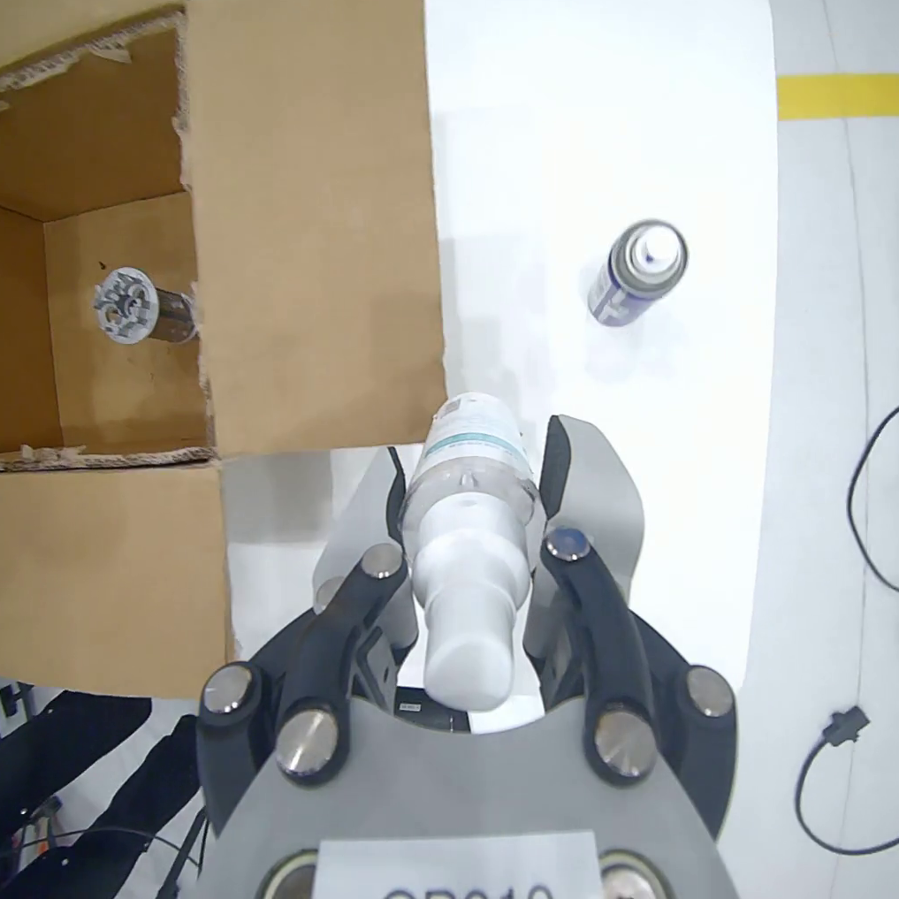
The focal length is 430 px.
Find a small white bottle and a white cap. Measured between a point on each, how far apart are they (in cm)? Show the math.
Small white bottle: at (474, 521), depth ≈ 8.6 cm
White cap: at (659, 246), depth ≈ 23.6 cm
Difference in the image plane ≈ 15.7 cm
Depth difference = 23.6 - 8.6 = 15.0 cm
Straight-line distance = √(difference in the image plane² + depth difference²) = √(15.7² + 15.0²) = 21.7 cm
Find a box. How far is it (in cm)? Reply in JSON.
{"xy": [238, 145], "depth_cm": 20.7}
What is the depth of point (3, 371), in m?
0.36
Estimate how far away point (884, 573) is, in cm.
83.3
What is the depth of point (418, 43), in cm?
19.9
